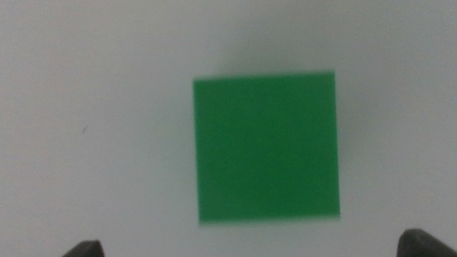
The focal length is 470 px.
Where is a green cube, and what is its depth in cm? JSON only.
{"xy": [265, 115], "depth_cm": 15.8}
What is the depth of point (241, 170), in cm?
15.9
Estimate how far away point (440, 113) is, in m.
0.212
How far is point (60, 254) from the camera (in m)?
0.215
